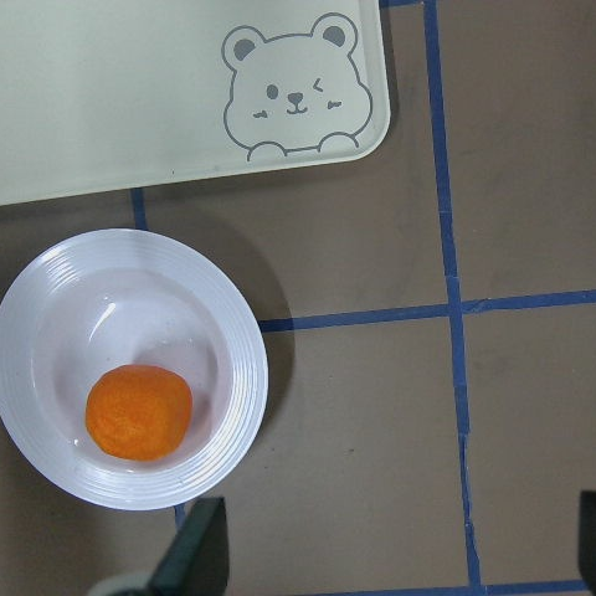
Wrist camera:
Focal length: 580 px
<question>From this vantage point, how far off is the tray at (96,96)?</question>
<answer>approximately 45.3 cm</answer>
<question>Tell me if the orange at (139,402) would slide into a 3 cm opening without touching the sides.</question>
<answer>no</answer>
<question>The round plate at (109,298) is how far from the camera?</question>
<answer>approximately 46.2 cm</answer>
<question>Give an estimate of the distance between the tray at (96,96) and the orange at (139,402).</question>
<answer>approximately 24.2 cm</answer>
